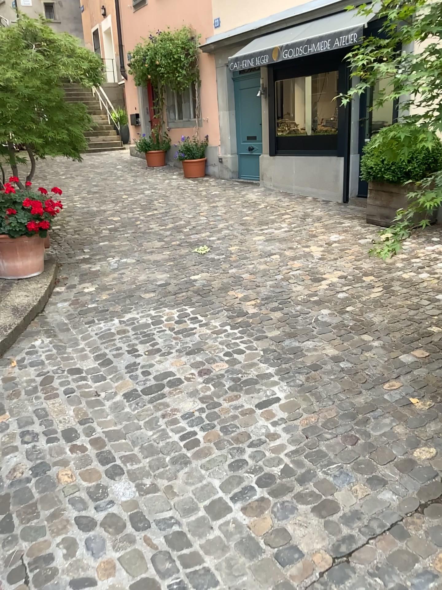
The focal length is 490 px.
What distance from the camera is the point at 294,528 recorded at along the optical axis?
1.89 meters

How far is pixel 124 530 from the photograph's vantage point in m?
1.90

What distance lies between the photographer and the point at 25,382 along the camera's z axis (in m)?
2.94

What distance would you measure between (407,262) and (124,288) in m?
2.71

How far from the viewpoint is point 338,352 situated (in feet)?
10.3

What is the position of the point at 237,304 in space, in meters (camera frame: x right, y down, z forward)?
(0.14, 0.13, 3.96)

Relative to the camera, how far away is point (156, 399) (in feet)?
9.07

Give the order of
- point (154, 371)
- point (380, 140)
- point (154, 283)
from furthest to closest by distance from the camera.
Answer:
1. point (154, 283)
2. point (154, 371)
3. point (380, 140)

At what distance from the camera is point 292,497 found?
2037 millimetres

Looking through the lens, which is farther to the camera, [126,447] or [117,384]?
[117,384]

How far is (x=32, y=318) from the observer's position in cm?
382

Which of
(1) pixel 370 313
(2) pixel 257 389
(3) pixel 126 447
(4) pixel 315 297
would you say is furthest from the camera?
(4) pixel 315 297

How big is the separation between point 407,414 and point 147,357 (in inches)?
63.5

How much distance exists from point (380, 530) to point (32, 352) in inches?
95.3

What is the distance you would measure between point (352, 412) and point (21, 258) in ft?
10.6

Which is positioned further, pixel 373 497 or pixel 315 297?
pixel 315 297

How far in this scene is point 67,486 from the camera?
2.12 metres

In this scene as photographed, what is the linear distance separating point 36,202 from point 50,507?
121 inches

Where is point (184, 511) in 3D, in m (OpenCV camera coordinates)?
(-0.15, 0.91, 2.00)

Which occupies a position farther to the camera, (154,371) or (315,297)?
(315,297)

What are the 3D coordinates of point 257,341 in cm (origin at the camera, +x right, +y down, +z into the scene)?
(26, 36, 335)

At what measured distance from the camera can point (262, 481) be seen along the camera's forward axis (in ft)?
7.00

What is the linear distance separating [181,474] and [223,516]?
30 centimetres
